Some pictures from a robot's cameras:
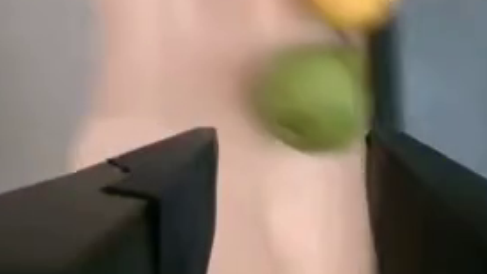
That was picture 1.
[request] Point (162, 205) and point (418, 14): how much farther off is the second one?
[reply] Around 0.399m.
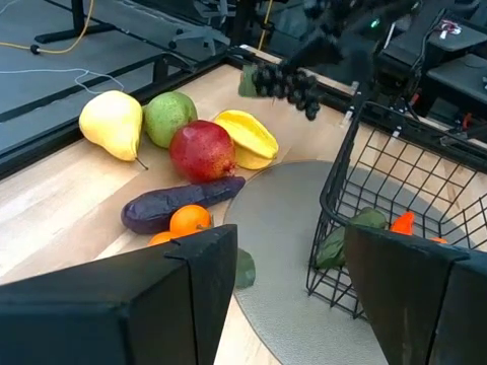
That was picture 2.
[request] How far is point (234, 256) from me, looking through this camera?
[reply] Around 0.098m.
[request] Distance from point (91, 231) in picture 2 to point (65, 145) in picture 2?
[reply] Around 0.167m.
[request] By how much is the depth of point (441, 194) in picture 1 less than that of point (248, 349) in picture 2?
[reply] 0.224m.
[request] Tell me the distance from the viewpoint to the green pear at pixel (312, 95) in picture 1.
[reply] Around 0.373m.
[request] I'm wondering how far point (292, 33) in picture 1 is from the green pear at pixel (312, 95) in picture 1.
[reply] Around 0.073m.
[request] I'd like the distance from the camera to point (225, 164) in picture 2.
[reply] Around 0.435m.
